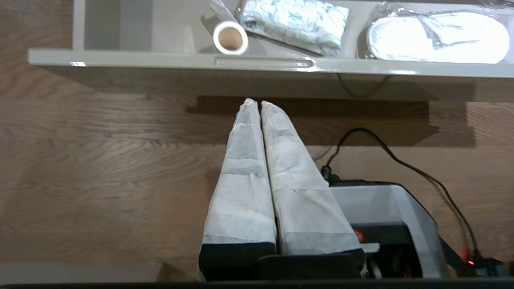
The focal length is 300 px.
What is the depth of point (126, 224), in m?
0.930
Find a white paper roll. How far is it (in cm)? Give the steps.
Pixel: (230, 38)
Opposite edges: (212, 38), (247, 38)
Apparent span = 247 - 212 = 35 px
True span ≈ 5.7 cm
Depth = focal length × true span / apparent span = 300 × 5.7 / 35 = 48.9 cm
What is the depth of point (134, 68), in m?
0.370
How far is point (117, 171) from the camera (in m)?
0.938
